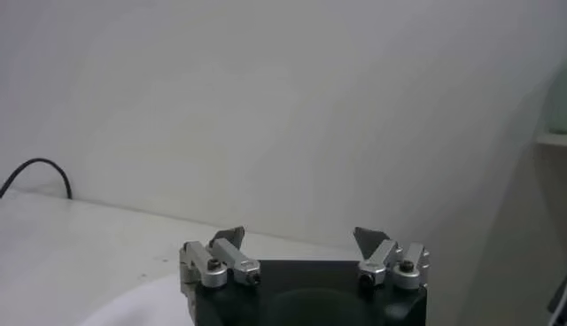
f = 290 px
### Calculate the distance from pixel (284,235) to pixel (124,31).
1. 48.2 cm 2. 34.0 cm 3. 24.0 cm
1. 48.2 cm

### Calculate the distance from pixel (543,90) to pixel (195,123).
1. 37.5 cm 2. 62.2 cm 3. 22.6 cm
2. 62.2 cm

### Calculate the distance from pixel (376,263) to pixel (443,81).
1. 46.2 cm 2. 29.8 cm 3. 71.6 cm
1. 46.2 cm

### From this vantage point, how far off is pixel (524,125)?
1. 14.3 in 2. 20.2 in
2. 20.2 in

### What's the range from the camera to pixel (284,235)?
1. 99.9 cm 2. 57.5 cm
2. 57.5 cm

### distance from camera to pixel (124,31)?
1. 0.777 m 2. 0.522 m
2. 0.522 m

